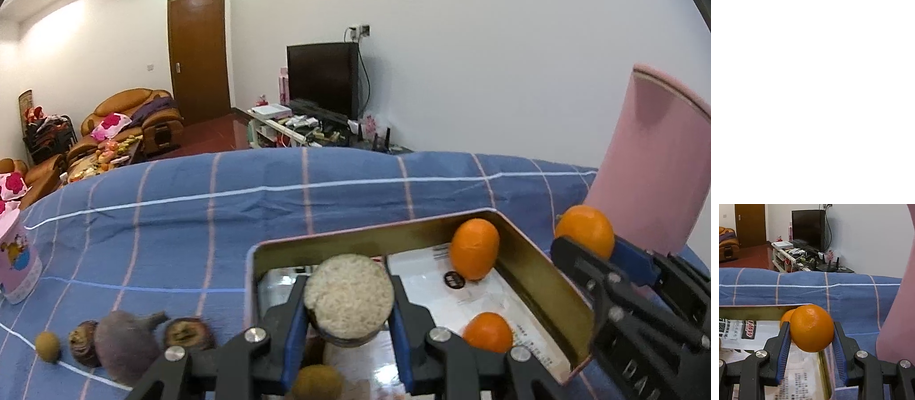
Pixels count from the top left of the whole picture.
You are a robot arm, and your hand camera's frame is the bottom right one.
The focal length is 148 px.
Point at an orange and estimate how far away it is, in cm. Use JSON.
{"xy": [812, 328], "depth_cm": 10.0}
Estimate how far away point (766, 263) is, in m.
2.879
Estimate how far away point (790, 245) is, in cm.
202.5
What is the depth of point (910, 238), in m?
0.761
